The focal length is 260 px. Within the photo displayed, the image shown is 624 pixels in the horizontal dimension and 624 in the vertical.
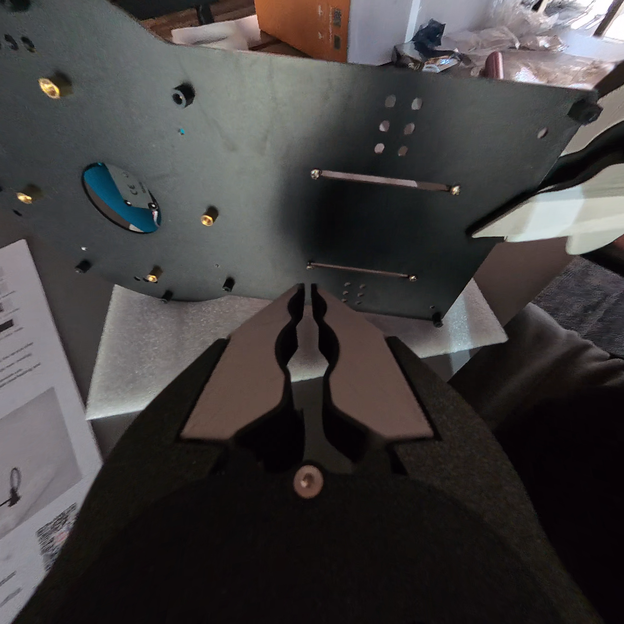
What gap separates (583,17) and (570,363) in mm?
4367

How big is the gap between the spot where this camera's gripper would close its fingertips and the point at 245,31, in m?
0.661

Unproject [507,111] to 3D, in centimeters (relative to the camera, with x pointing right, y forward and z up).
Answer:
(7.4, 9.9, 7.6)

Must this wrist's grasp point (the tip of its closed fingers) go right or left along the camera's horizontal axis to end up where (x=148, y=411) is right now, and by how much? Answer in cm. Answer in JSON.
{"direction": "left", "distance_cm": 4.3}

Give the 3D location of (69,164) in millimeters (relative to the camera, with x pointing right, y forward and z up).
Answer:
(-114, 123, 69)

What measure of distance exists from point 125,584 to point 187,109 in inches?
5.32

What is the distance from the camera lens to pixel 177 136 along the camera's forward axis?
109mm

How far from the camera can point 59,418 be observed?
16.9 cm

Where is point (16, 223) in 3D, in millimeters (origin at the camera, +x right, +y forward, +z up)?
(-294, 261, 88)

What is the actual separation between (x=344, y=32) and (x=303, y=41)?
0.370ft

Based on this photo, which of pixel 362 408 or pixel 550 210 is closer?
pixel 362 408

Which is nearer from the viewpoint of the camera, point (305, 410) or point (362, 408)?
point (362, 408)

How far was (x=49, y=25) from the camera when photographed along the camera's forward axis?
0.086 meters

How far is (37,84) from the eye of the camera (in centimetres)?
9.8

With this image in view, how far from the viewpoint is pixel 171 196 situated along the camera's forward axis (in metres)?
0.133

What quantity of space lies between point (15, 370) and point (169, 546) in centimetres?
23.3

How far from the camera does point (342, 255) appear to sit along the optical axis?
0.500ft

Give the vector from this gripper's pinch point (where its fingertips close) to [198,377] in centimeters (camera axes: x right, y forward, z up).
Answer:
(-3.4, -7.4, -3.4)

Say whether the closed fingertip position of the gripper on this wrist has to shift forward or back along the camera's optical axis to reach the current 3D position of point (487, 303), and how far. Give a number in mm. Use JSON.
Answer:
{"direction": "forward", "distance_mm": 51}

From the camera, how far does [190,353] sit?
18.5cm

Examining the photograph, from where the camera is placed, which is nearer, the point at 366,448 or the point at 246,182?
the point at 366,448

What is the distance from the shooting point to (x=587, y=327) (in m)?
0.976

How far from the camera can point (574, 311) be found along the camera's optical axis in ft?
3.313

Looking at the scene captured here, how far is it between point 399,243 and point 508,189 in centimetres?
5.1

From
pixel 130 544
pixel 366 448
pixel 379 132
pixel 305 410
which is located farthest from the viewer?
pixel 305 410

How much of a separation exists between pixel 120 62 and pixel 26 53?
33 millimetres

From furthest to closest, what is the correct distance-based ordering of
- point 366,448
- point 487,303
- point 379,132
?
point 487,303, point 379,132, point 366,448
